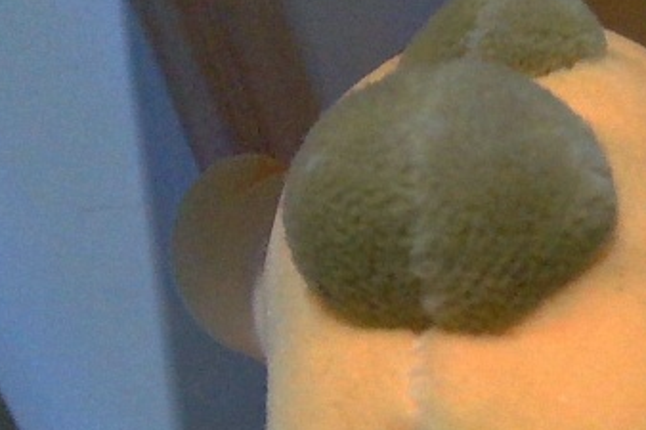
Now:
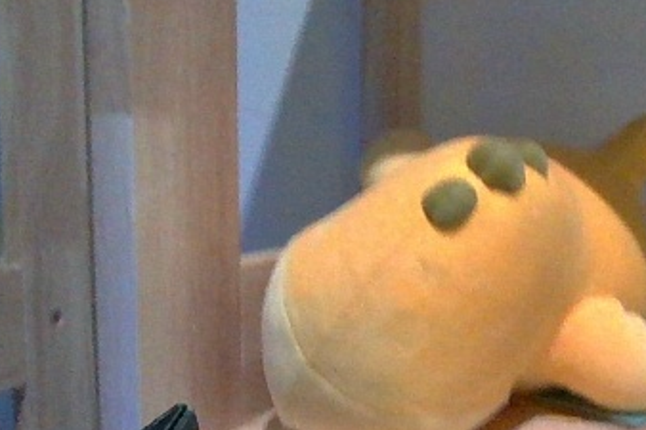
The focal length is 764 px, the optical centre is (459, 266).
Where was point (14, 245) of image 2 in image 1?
out of view
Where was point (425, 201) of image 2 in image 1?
moved
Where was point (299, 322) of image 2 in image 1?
out of view
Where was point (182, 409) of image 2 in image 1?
on the gripper
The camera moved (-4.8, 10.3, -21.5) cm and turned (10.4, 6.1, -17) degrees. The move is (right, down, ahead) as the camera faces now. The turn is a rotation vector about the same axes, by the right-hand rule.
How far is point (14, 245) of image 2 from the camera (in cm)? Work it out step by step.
Same point in image 1: out of view, so can't triangulate
Depth by eye ≈ 54.7 cm
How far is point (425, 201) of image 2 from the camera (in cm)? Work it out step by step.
Same point in image 1: it moved, so can't triangulate
Depth by eye ≈ 27.2 cm
